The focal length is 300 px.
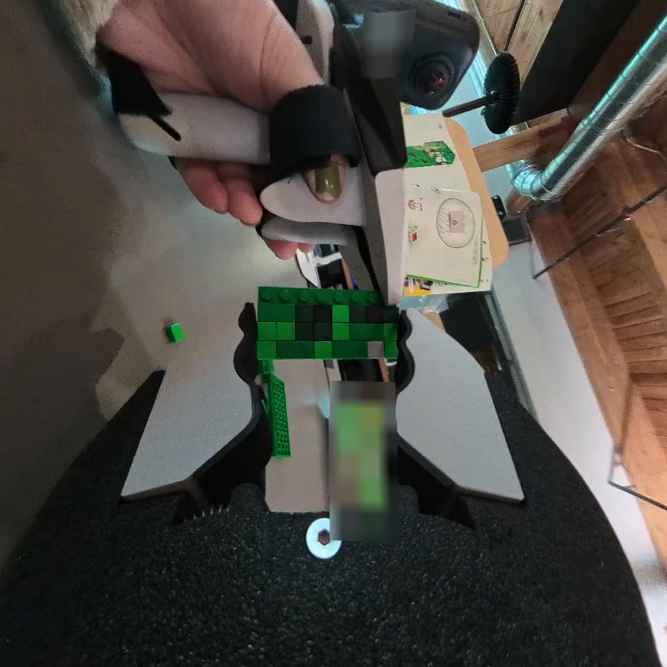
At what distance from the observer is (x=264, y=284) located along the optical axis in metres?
0.304

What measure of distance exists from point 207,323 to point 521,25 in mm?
5493

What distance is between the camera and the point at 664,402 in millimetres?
3046

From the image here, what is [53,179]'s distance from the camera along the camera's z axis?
0.336 feet

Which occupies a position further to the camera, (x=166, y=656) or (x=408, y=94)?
(x=408, y=94)

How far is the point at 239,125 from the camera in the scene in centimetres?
13.0

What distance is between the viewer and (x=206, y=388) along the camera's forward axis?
8.2cm

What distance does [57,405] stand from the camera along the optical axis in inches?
3.41

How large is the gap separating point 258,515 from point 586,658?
4.8cm

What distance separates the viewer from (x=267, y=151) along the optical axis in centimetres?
13.5

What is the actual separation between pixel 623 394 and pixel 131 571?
461.7 cm

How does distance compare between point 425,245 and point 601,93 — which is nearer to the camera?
point 425,245

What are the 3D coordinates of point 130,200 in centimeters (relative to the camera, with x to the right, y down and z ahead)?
(-9.5, -6.3, 13.8)

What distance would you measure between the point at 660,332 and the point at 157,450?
422.5 cm

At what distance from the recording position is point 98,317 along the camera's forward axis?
0.351 feet

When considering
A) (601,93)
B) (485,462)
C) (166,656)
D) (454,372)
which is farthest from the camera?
(601,93)

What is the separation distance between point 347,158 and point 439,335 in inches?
3.17

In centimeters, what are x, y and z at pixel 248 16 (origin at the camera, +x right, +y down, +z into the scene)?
(-3.1, -11.5, 10.7)

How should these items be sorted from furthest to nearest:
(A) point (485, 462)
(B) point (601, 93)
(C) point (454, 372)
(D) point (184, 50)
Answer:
(B) point (601, 93), (D) point (184, 50), (C) point (454, 372), (A) point (485, 462)

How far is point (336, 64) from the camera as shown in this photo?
123 mm

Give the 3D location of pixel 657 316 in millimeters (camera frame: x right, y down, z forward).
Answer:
(3049, -166, 2885)

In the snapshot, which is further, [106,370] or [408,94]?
[408,94]

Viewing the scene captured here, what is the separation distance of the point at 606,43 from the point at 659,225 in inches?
54.95
